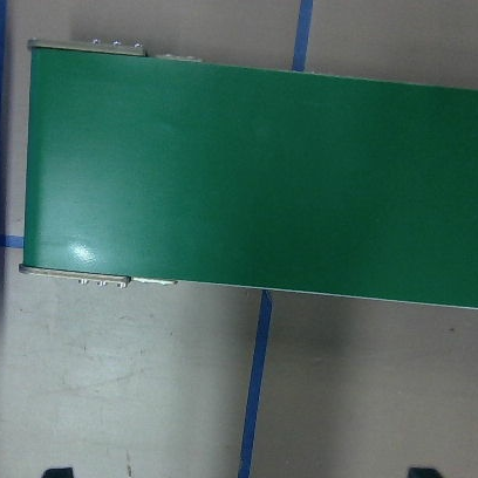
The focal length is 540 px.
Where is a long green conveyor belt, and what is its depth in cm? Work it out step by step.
Location: (175, 169)
Opposite edges: (294, 289), (313, 75)
Size in pixels = √((313 − 294)² + (289 − 75)²) = 215 px
Physical size ≈ 14.8 cm
Depth = focal length × physical size ÷ size in pixels = 540 × 14.8 ÷ 215 = 37.2 cm
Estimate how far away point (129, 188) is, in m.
0.38
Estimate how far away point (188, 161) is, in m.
0.38
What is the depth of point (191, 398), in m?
0.48
